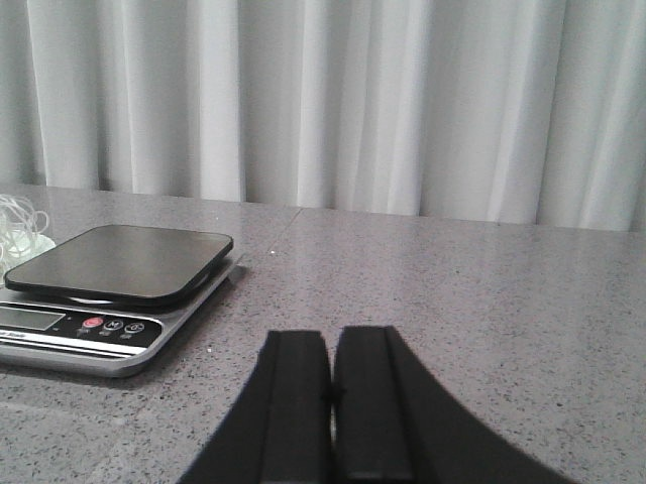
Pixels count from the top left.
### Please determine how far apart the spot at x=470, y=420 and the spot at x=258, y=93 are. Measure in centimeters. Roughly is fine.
71

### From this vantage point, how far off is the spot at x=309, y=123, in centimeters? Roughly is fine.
71

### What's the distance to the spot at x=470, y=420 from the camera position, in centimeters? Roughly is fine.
7

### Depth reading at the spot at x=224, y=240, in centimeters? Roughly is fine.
47

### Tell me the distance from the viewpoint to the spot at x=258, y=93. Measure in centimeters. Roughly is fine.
74

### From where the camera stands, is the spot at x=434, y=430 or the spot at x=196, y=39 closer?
spot at x=434, y=430

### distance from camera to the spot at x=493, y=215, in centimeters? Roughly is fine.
72

